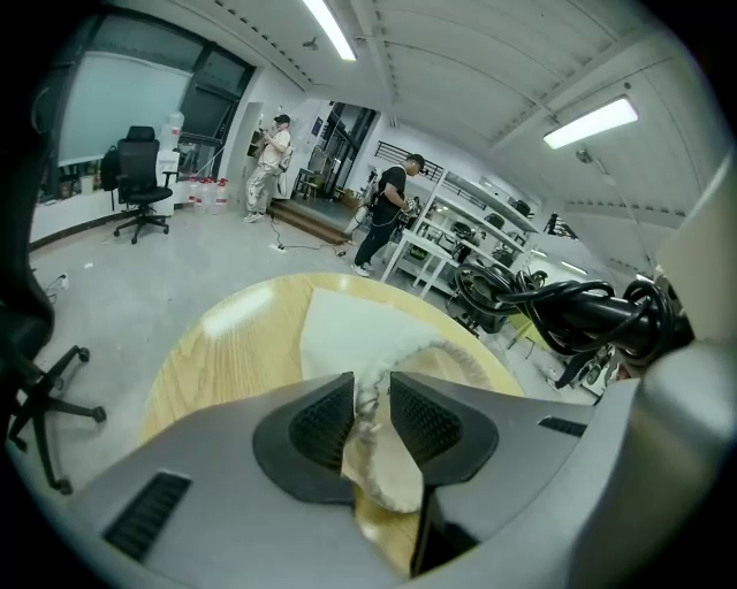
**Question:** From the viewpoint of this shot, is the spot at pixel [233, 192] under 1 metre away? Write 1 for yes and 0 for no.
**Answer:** 0

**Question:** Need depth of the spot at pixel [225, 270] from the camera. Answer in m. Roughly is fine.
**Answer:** 1.3 metres

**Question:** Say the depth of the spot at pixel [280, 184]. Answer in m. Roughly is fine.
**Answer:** 3.0 metres

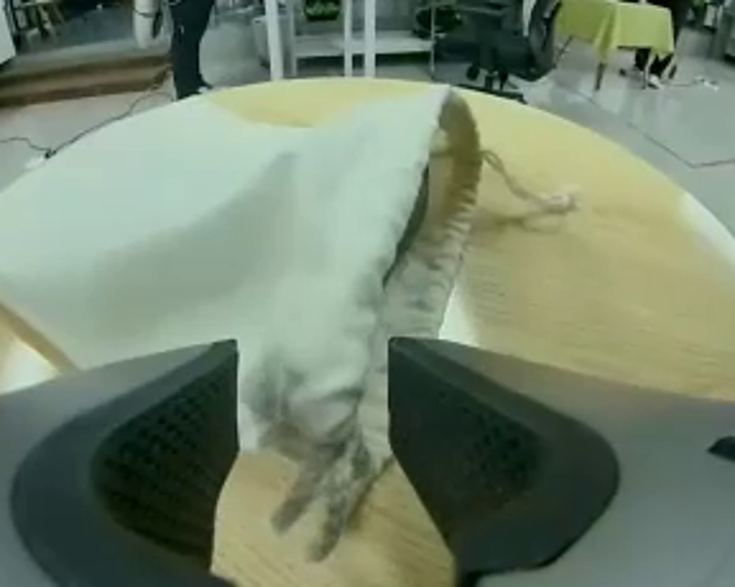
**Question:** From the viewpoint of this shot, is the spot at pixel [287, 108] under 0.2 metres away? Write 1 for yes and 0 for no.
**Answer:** 0

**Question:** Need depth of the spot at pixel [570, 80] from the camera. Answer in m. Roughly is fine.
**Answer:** 2.6 metres

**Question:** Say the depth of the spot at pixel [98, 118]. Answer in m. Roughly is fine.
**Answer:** 2.0 metres

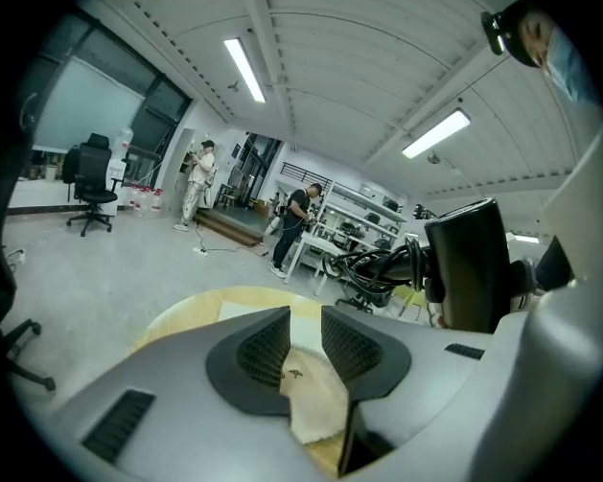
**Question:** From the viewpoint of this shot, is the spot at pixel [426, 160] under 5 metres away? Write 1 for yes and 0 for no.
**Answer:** 1

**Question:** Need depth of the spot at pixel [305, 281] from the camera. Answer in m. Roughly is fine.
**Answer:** 2.6 metres

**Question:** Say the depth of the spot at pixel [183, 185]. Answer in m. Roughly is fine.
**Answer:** 2.6 metres

